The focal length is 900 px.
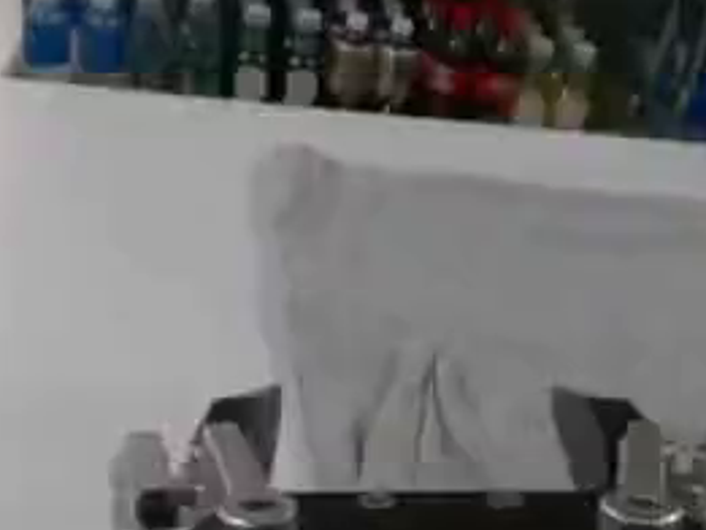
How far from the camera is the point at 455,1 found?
4.401ft

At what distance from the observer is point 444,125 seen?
0.538 meters

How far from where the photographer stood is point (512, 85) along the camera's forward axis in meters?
1.332

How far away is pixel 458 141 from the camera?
1.723ft

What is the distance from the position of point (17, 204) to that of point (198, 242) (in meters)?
0.084

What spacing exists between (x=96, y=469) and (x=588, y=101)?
4.020 ft

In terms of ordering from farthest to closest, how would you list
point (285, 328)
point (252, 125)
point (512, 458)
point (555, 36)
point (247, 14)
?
point (555, 36) → point (247, 14) → point (252, 125) → point (285, 328) → point (512, 458)

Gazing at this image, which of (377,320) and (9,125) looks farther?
(9,125)

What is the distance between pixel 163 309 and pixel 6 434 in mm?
82

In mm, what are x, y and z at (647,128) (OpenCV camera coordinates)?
(438, -204, 1304)

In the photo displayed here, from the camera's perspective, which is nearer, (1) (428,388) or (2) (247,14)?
(1) (428,388)

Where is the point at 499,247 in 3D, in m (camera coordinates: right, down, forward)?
(0.072, -0.009, 0.438)

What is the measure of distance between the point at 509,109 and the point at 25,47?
2.343 feet

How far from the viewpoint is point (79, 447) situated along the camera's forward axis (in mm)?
299

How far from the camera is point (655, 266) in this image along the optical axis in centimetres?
44.6

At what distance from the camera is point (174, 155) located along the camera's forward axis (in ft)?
1.517

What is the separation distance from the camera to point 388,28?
128.2 cm

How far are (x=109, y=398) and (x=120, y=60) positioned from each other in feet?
3.341

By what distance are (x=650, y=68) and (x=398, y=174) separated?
3.002 feet

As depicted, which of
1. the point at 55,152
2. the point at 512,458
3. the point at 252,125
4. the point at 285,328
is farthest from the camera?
the point at 252,125

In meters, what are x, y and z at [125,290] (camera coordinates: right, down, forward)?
(-0.092, 0.010, 0.368)

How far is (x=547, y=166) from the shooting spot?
51.7 cm
